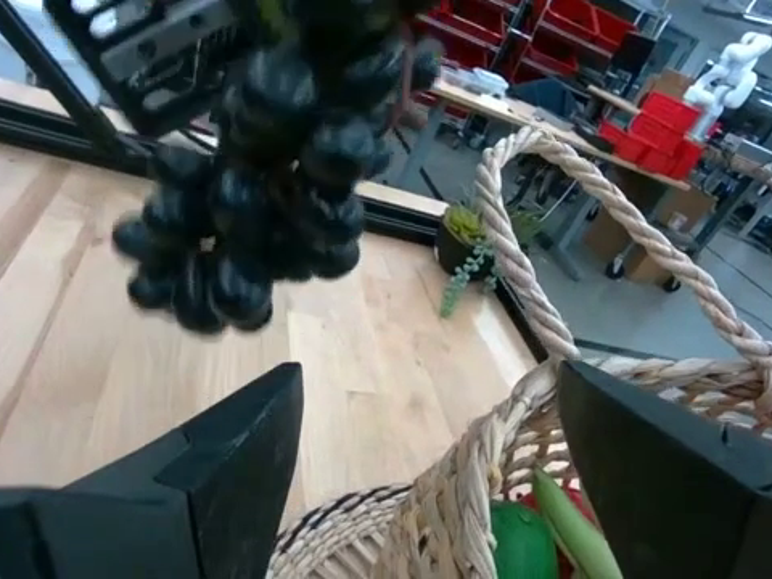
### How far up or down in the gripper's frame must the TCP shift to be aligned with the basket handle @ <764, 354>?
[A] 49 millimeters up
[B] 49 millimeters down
[B]

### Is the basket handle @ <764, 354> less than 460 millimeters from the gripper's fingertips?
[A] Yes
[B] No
[A]

